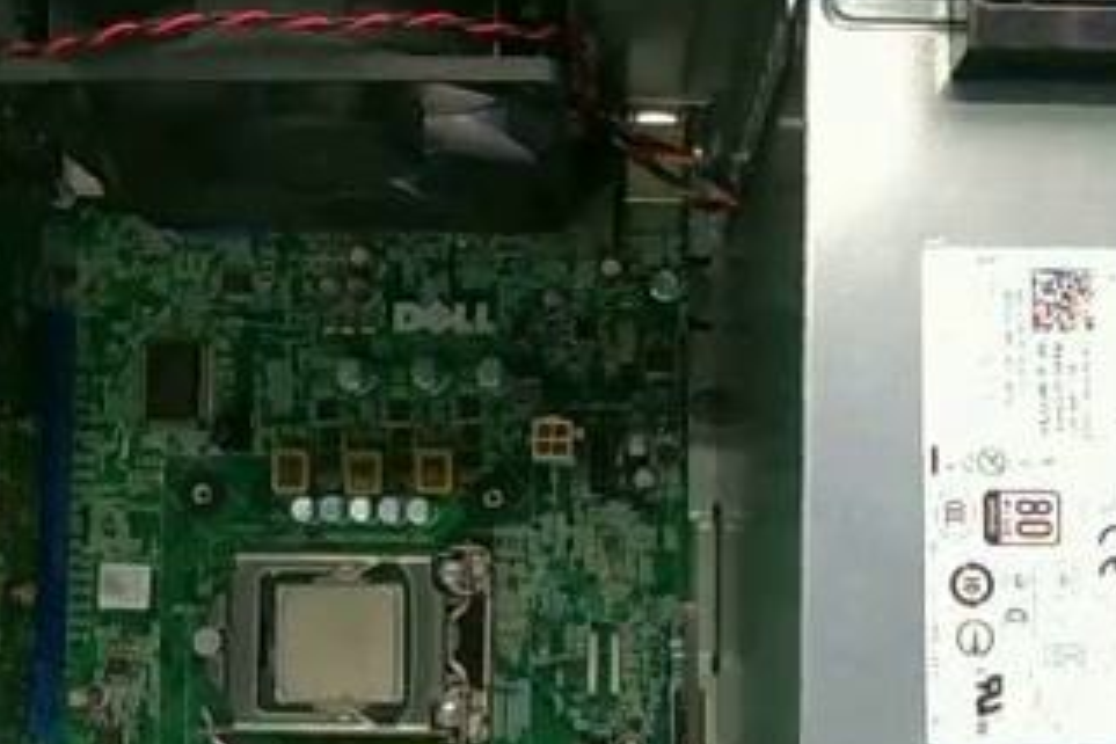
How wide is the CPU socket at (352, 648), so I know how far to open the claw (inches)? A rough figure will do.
2in
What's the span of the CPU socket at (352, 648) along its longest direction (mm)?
67mm
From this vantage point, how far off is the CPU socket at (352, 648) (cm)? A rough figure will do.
35cm
